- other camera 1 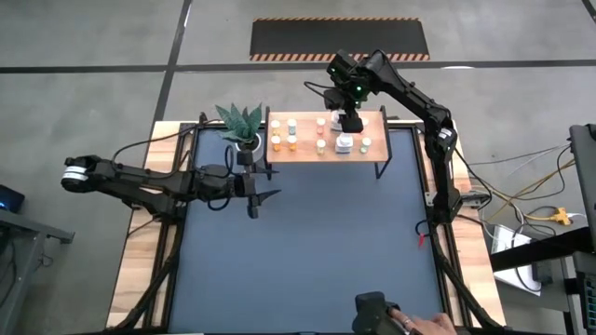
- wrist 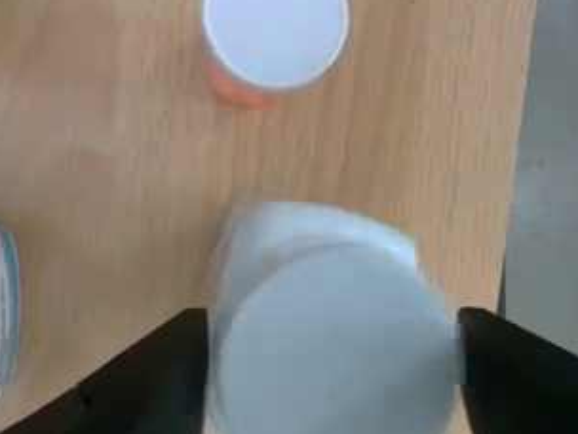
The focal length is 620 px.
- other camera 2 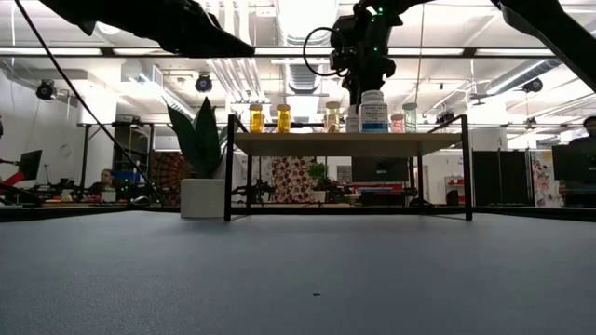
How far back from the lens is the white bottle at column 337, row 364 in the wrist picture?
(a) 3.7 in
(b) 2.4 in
(a)

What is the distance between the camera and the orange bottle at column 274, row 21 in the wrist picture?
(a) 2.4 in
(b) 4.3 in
(b)

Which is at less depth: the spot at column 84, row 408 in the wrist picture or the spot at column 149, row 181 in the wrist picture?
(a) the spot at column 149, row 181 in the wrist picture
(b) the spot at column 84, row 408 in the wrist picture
(b)

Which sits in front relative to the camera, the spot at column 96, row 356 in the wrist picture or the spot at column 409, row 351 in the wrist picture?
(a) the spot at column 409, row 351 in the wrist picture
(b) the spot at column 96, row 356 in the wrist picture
(a)

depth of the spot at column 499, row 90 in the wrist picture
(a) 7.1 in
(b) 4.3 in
(a)

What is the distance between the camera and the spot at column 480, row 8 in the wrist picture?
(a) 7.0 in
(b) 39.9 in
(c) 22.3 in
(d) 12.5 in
(a)

